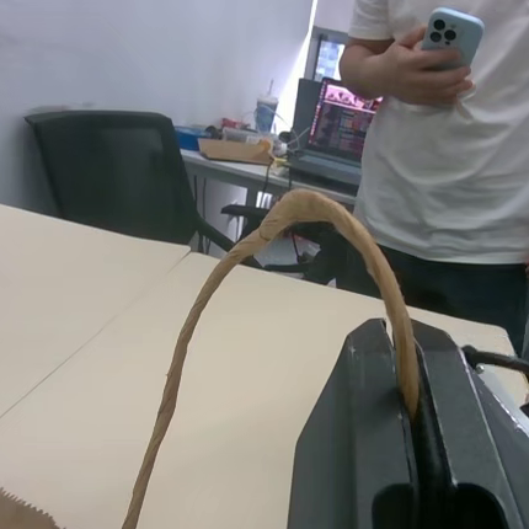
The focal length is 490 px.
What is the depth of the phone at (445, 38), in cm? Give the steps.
Real size ≈ 7.0 cm
Endpoints: (426, 32), (476, 49)
Apparent size = √((476 - 426)² + (49 - 32)²) = 53 px
Depth = focal length × real size / apparent size = 490 × 7.0 / 53 = 64.7 cm
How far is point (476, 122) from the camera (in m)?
0.75
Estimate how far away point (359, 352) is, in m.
0.08
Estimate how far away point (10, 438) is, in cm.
35.2
